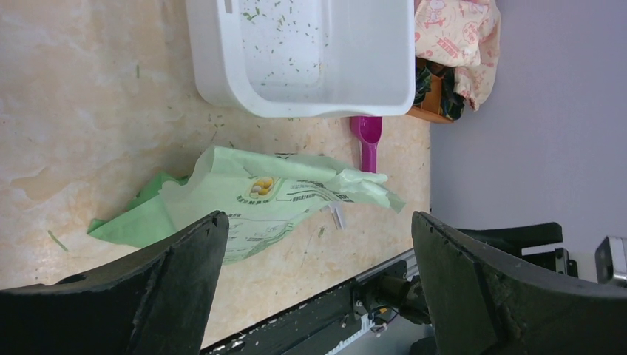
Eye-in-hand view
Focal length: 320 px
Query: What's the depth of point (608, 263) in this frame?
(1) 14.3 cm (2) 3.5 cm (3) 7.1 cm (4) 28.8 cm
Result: (4)
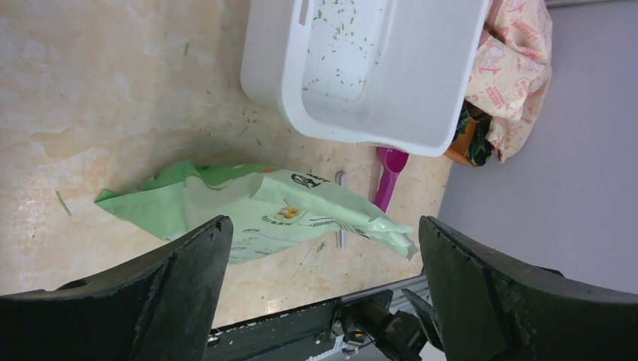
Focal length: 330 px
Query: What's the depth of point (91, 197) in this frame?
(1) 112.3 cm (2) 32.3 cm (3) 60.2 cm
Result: (2)
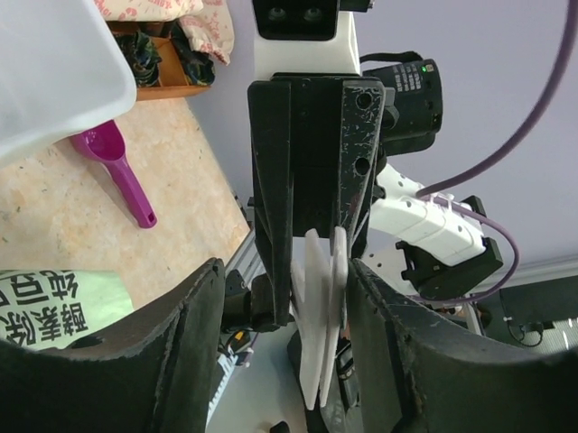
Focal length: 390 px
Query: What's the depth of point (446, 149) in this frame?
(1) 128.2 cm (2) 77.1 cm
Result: (2)
